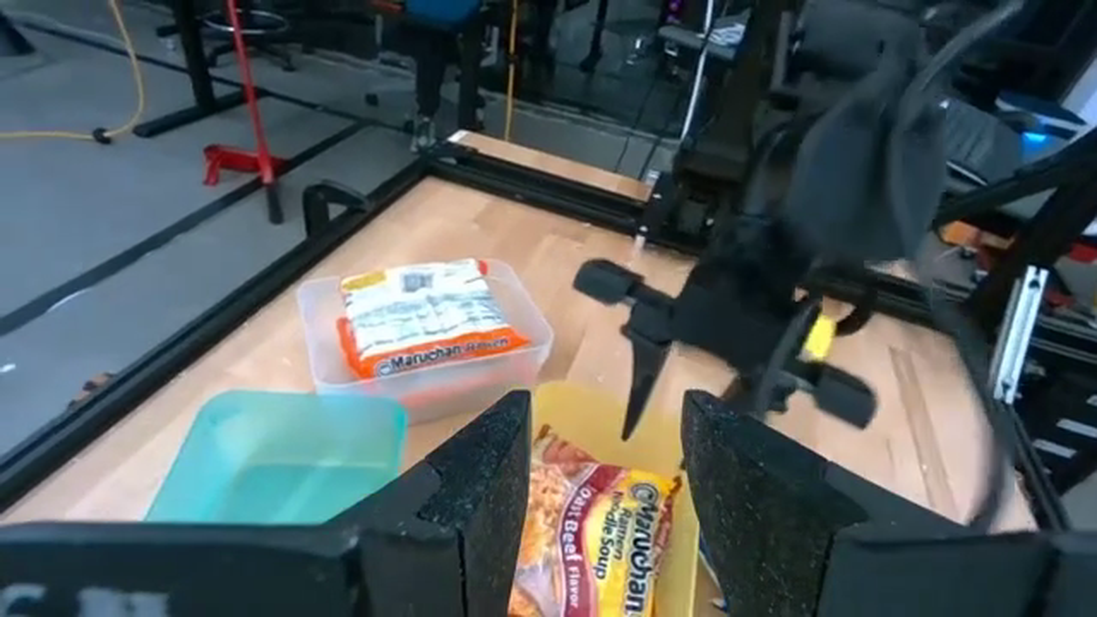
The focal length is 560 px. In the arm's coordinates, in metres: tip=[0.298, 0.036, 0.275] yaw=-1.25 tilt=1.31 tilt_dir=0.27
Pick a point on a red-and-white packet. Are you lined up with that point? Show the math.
Red-and-white packet: at (420, 317)
Spot straight below the gripper: below the picture
Error right in the picture ≈ -0.081 m
Error up in the picture ≈ 0.277 m
Picture right, in the arm's axes = (cos(yaw), sin(yaw)) = (cos(-1.25), sin(-1.25)) = (0.315, -0.949)
Picture up, in the arm's axes = (-sin(yaw), cos(yaw)) = (0.949, 0.315)
Move = error right · picture right + error up · picture up = -0.081 · (0.315, -0.949) + 0.277 · (0.949, 0.315) = (0.237, 0.164) m
Goal = tip + move = (0.298, 0.036) + (0.237, 0.164) = (0.535, 0.200) m
Distance to move = √(0.237² + 0.164²) = 0.288 m
Lined up (within 0.02 m)? 0.288 ≥ 0.02, so no
